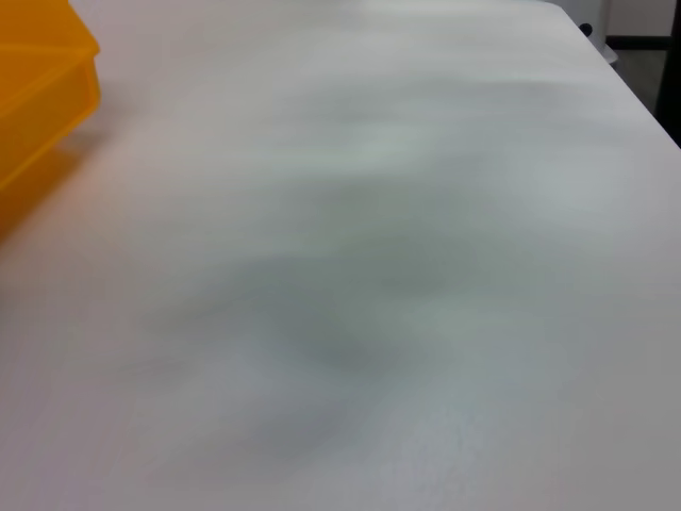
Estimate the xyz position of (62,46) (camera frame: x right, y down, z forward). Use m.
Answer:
(-0.161, -0.126, 0.389)

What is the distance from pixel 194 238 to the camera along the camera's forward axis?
0.34 metres

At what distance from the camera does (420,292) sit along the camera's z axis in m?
0.30

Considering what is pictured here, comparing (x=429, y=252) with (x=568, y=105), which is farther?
(x=568, y=105)

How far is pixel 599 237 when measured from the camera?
0.34 metres

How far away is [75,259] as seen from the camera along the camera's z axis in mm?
324

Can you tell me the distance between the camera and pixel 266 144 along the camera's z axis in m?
0.42

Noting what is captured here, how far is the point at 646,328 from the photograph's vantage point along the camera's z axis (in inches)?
11.06

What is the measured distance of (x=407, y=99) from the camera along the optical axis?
18.95 inches

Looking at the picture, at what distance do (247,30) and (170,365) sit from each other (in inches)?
16.97

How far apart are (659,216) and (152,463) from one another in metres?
0.28

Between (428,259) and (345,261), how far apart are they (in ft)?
0.14

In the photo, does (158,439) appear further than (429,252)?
No

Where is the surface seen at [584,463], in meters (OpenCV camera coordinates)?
(0.087, 0.071, 0.226)

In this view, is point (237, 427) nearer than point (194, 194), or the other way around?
point (237, 427)

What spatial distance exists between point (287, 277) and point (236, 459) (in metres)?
0.10

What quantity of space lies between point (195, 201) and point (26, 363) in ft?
0.44

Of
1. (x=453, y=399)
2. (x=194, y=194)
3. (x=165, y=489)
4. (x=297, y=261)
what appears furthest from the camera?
(x=194, y=194)

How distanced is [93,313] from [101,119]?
0.21 meters

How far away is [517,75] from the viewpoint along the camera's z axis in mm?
516

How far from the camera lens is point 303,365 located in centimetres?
26.4

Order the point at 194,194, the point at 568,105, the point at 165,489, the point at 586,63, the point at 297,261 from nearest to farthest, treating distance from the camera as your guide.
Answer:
the point at 165,489 → the point at 297,261 → the point at 194,194 → the point at 568,105 → the point at 586,63

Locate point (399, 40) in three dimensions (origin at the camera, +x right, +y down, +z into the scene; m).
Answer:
(0.059, -0.195, 0.586)
